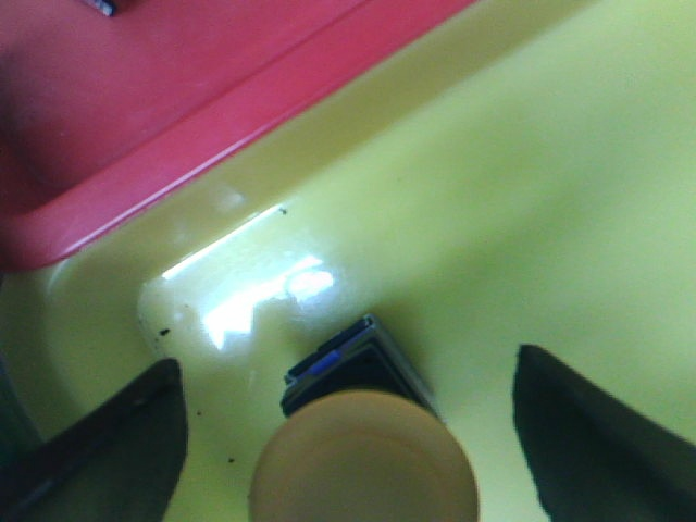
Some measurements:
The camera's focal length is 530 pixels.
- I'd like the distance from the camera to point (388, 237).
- 0.163 metres
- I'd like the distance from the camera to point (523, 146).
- 0.161 metres
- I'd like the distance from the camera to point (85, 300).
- 0.144 metres
